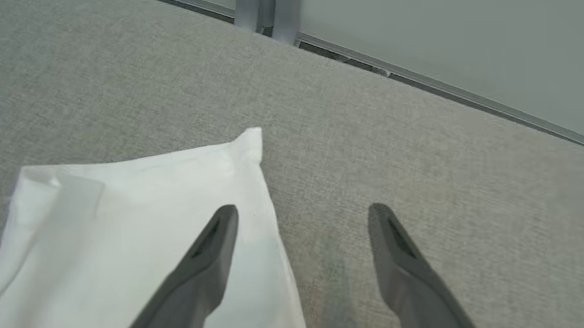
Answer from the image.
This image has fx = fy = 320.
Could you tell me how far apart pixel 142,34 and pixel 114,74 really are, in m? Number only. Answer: 0.036
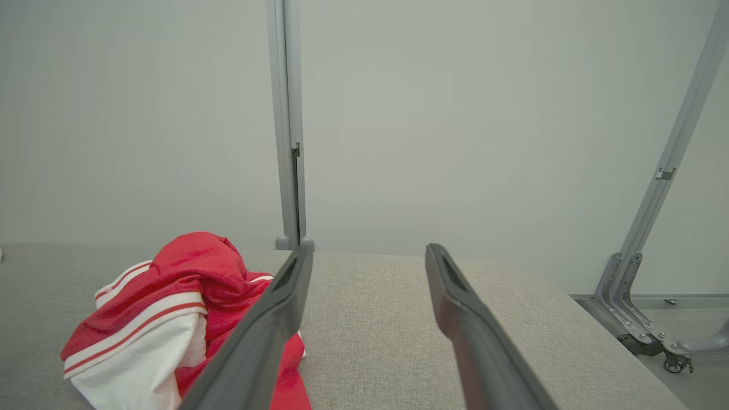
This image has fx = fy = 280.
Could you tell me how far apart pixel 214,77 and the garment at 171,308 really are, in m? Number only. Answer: 0.656
